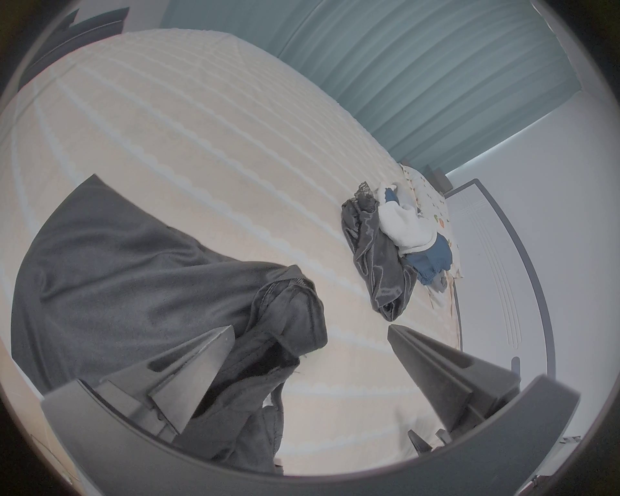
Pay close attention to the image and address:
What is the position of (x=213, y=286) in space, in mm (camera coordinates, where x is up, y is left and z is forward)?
(-33, 81, 129)

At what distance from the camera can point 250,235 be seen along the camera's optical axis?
0.190 meters

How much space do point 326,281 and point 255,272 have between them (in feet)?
0.361

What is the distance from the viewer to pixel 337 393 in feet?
0.572

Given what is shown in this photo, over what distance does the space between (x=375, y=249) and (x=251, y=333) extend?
0.238m

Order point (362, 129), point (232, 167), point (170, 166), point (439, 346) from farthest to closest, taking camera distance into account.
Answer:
point (362, 129) → point (232, 167) → point (170, 166) → point (439, 346)

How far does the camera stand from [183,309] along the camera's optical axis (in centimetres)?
10.8

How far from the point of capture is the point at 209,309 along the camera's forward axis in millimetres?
122

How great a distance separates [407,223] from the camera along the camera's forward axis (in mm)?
306

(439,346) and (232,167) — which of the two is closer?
(439,346)

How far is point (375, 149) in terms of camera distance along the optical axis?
2.493 feet

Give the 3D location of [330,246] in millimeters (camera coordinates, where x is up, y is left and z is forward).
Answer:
(2, -33, 265)

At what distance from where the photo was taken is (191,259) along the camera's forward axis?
0.127 meters

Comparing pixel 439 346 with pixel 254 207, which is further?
pixel 254 207

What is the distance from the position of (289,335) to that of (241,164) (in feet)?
0.760

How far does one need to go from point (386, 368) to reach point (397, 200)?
0.352 m

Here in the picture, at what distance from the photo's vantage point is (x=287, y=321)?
15.1 cm

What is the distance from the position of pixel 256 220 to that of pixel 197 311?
12.5 centimetres

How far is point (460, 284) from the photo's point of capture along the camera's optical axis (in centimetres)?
67.8

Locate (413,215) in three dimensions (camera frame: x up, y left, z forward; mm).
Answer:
(67, -216, 312)

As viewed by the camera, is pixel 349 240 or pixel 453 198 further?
pixel 453 198

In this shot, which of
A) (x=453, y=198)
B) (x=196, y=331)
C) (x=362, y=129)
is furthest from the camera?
(x=453, y=198)

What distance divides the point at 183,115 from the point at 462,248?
125.6cm
